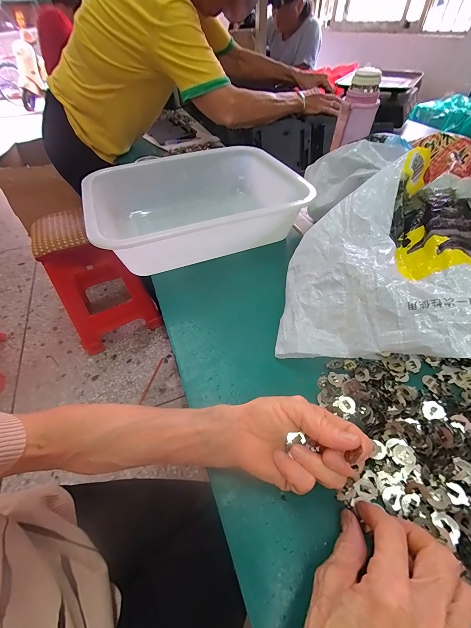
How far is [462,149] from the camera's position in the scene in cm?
38.6

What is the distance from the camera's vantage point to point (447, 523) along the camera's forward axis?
0.736 feet

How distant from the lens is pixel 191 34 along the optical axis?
0.570 meters

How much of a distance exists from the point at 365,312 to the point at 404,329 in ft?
0.137

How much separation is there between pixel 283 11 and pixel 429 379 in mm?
2098

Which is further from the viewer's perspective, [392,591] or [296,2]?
[296,2]

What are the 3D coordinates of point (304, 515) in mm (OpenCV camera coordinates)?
(61, 178, 237)

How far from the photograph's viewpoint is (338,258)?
0.327m

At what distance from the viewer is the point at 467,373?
0.317 meters

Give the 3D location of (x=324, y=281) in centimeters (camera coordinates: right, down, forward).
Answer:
(11.0, -4.0, 33.2)

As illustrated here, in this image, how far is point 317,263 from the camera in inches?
14.00

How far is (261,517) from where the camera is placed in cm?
23.9

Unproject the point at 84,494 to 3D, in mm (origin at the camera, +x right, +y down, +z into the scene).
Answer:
(-214, 257, 381)

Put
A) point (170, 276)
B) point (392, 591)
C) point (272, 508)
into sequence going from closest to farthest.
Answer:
point (392, 591) < point (272, 508) < point (170, 276)

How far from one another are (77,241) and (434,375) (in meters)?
1.146

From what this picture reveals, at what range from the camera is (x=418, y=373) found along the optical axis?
0.321 metres

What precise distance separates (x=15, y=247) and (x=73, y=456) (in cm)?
232.5

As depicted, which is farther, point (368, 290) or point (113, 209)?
point (113, 209)

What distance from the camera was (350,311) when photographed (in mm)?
308

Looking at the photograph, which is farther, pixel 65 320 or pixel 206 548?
pixel 65 320

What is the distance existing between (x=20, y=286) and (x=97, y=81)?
1.462 m

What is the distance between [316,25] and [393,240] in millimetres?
2051

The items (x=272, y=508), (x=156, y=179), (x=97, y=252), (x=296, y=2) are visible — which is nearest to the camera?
(x=272, y=508)
